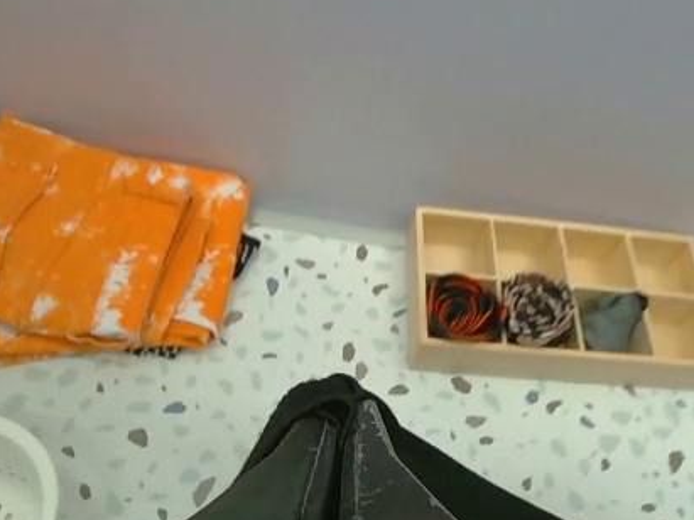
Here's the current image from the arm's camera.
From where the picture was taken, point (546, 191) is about 0.677 m away.
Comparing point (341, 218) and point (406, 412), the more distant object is point (341, 218).
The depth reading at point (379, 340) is 0.641 m.
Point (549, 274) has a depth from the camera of 0.674 m.
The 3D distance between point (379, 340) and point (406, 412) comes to 0.079 m.
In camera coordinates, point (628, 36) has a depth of 0.529 m.
